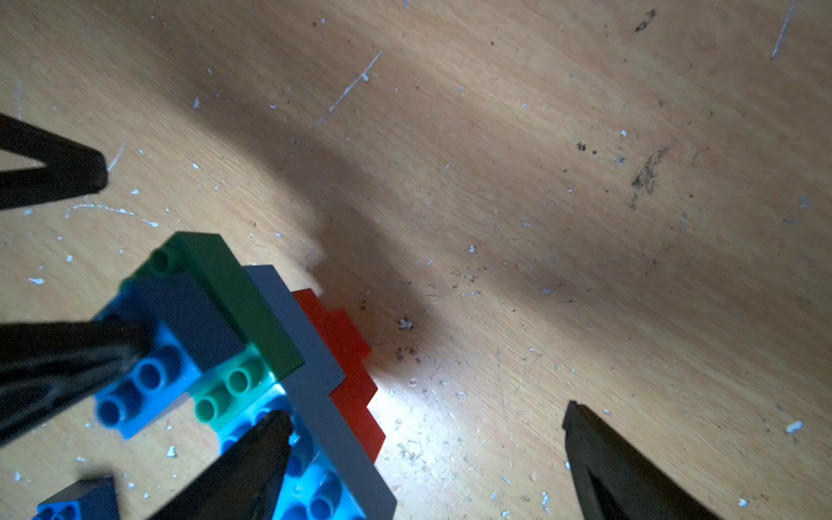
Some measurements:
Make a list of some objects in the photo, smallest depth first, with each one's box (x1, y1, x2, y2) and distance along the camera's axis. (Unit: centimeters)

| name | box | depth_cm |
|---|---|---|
| blue toy brick | [95, 289, 202, 439] | 8.3 |
| colorful toy brick stack | [96, 232, 396, 520] | 9.5 |
| blue toy brick | [218, 384, 367, 520] | 9.8 |
| blue toy brick | [281, 364, 397, 520] | 10.3 |

